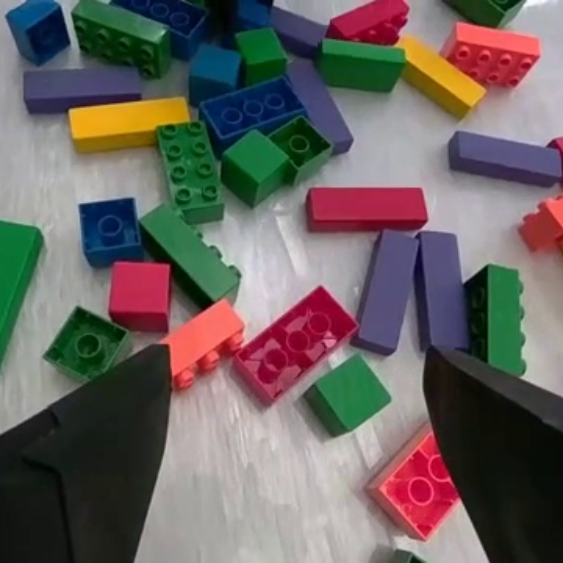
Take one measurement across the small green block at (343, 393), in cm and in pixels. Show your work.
Physical size ≈ 3.0 cm
Opposite edges: (328, 371), (364, 421)
Size in pixels = √((364 - 328)² + (421 - 371)²) = 62 px
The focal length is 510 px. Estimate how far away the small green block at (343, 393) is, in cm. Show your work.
Depth = focal length × physical size / size in pixels = 510 × 3.0 / 62 = 24.7 cm
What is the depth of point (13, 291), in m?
0.274
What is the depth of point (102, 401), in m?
0.075
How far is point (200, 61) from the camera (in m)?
0.336
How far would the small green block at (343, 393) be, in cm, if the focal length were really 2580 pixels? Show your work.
Depth = focal length × physical size / size in pixels = 2580 × 3.0 / 62 = 124.8 cm
